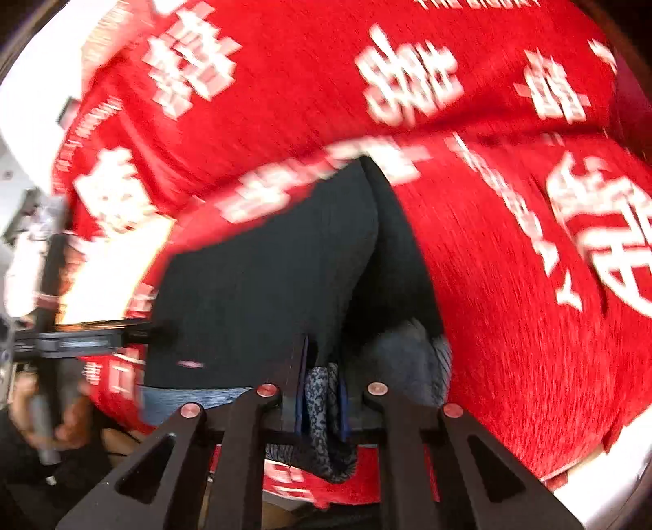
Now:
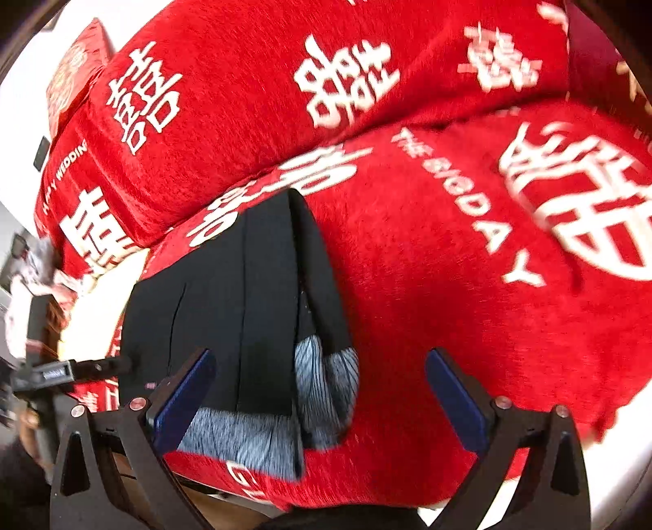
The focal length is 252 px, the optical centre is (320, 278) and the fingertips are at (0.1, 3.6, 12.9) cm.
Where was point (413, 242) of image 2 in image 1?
[481, 252]
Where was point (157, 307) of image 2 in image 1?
[204, 282]
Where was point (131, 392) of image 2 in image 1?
[161, 370]
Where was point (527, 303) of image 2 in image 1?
[572, 324]
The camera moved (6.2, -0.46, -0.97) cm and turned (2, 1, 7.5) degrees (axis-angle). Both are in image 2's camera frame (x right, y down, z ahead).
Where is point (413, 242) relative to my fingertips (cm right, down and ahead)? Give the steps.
In image 1: (481, 252)
Lens distortion: too large to triangulate
Depth by eye ~ 21.8 cm
Right of the camera ~ 8.6 cm
Down from the camera ~ -3.3 cm
From the fingertips = (right, down, depth) - fingertips = (8.6, -3.3, 21.8) - (0.1, 3.6, 12.9) = (8.5, -6.9, 8.9) cm
Between the fingers? no
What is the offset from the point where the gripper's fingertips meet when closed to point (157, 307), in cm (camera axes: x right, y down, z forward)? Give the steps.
In image 1: (204, 282)
Lens distortion: too large to triangulate
Depth by eye ~ 22.5 cm
Right of the camera ~ -17.2 cm
Down from the camera ~ 3.1 cm
From the fingertips = (right, down, depth) - fingertips = (-17.2, 3.1, 22.5) - (0.1, 3.6, 12.9) = (-17.3, -0.5, 9.6) cm
Between the fingers? no
